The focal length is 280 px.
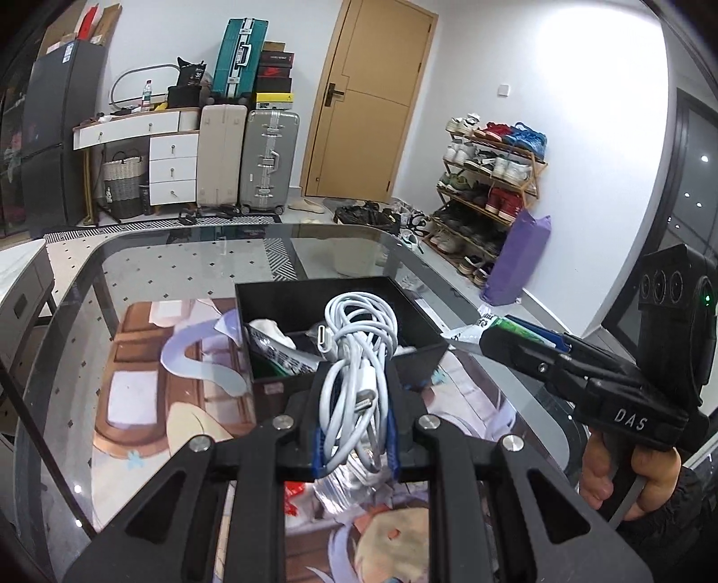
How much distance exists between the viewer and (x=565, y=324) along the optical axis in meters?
1.248

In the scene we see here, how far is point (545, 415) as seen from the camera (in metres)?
0.281

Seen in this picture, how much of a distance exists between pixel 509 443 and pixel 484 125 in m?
2.076

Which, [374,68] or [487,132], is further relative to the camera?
[374,68]

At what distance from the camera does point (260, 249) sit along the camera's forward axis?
53.4cm

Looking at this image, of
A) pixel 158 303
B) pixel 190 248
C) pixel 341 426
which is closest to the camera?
pixel 341 426

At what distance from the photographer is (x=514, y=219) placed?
1.297 meters

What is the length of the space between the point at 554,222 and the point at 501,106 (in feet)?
2.996

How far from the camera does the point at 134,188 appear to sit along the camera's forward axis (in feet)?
4.313

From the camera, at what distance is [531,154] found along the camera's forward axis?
3.615 feet

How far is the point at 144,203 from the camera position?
1.413 metres

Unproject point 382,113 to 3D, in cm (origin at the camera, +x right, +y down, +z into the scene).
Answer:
(22.8, -167.0, 208.4)

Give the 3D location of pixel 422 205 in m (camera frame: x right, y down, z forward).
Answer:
(0.580, -0.827, 2.331)

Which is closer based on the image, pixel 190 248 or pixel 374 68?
pixel 190 248

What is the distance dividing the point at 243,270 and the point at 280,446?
43.5 centimetres

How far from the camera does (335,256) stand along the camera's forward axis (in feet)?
1.889

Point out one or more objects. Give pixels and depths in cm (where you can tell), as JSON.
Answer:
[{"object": "black box", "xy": [426, 356], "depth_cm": 23.3}, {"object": "red-and-clear packet", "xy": [296, 493]}, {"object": "coiled white cable", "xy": [359, 358]}, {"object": "printed anime mat", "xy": [143, 390], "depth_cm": 19.2}, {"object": "glass table", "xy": [148, 251]}]

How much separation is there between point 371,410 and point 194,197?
195.5 centimetres
